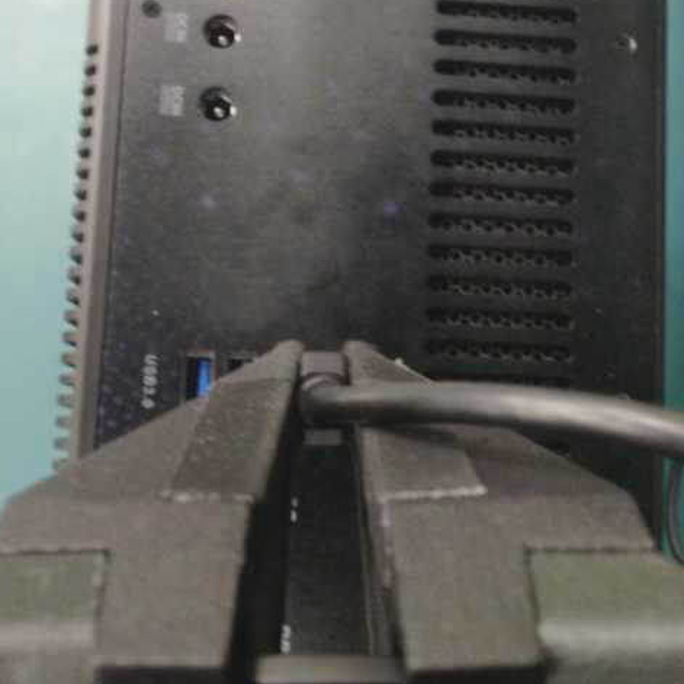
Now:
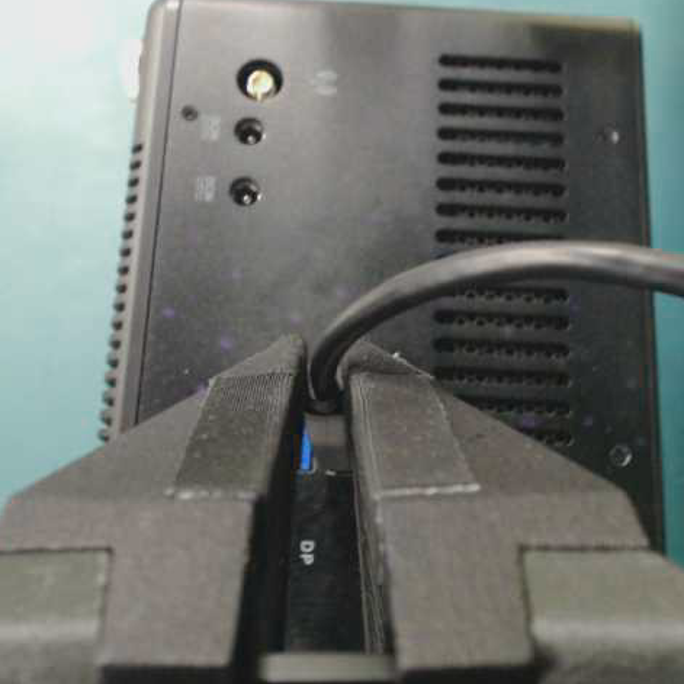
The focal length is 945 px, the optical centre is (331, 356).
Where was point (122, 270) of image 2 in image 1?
[79, 195]
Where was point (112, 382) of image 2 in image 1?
[74, 321]
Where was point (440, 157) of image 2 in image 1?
[437, 65]
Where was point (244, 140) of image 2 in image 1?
[215, 41]
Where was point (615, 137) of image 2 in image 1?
[632, 45]
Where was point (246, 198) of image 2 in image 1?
[218, 111]
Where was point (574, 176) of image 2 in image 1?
[585, 90]
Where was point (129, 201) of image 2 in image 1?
[85, 113]
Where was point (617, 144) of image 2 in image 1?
[635, 54]
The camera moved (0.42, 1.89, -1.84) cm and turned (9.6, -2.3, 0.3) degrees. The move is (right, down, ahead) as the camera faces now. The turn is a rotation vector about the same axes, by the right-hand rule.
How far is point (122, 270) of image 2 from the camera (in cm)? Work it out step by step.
Match in image 1: (79, 195)
Lens distortion: small
Without the rotation = (79, 195) rotated by (-9.6, 2.3, -0.3) degrees = (122, 357)
Shift in y = 357 - 270 = 87 px
Pixels from centre = 357 - 356 = 1 px
Depth = (focal length · move down - pixels from centre · move ahead) / shift = (945 · 1.89 - 1 · (-1.84)) / 87 = (1786.05 - (-1.84)) / 87 = 1787.89 / 87 = 20.6 cm
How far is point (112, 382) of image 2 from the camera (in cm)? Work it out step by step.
Match in image 1: (74, 321)
Lens distortion: small
Without the rotation = (74, 321) rotated by (-9.6, 2.3, -0.3) degrees = (113, 481)
Shift in y = 481 - 382 = 99 px
Pixels from centre = 481 - 356 = 125 px
Depth = (focal length · move down - pixels from centre · move ahead) / shift = (945 · 1.89 - 125 · (-1.84)) / 99 = (1786.05 - (-230)) / 99 = 2016.05 / 99 = 20.4 cm
